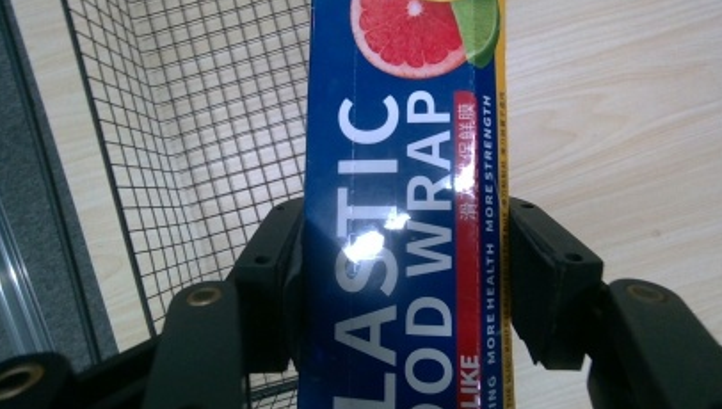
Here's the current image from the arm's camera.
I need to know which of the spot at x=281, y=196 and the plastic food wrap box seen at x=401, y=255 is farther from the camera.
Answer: spot at x=281, y=196
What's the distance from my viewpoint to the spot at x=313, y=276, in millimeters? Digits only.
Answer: 85
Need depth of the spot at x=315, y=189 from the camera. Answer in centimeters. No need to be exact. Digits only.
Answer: 9
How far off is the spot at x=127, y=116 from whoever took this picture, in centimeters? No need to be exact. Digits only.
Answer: 27
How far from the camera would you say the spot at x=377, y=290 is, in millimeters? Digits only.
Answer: 82
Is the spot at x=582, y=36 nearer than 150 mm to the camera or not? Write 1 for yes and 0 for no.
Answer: 0
